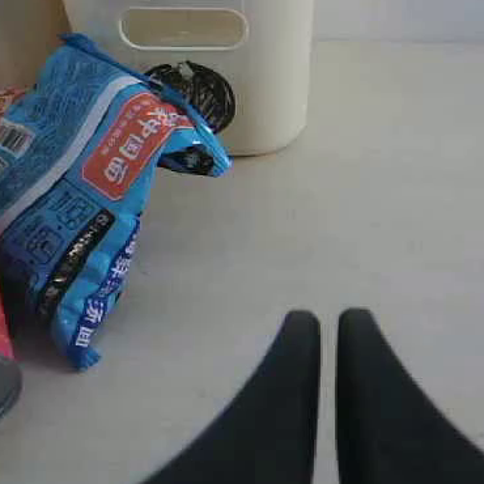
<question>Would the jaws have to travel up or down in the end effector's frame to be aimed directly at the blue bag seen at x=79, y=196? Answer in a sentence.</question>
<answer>Shift down.</answer>
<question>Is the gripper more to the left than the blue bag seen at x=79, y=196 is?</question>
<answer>No.</answer>
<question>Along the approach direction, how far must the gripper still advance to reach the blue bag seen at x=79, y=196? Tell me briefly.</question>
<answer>Something like 210 mm.</answer>
